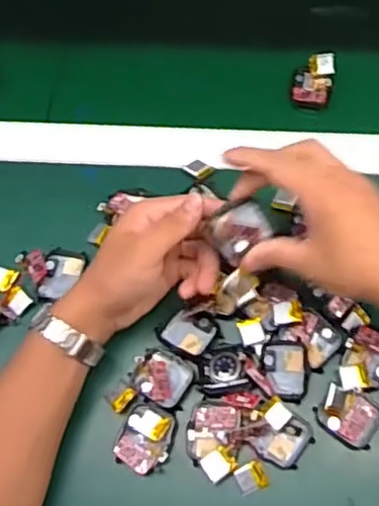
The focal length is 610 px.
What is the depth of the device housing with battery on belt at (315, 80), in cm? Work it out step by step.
Edges: (316, 53), (315, 109)
True size ≈ 5.3 cm
Apparent size = sqrt((316 - 315)^2 + (109 - 53)^2) = 56 px
Depth = focal length * true size / apparent size = 610 * 5.3 / 56 = 57.7 cm
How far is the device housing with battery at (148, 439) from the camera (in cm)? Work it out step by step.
Edges: (162, 408), (132, 470)
True size ≈ 5.2 cm
Apparent size = sqrt((162 - 132)^2 + (470 - 408)^2) = 69 px
Depth = focal length * true size / apparent size = 610 * 5.2 / 69 = 46.0 cm
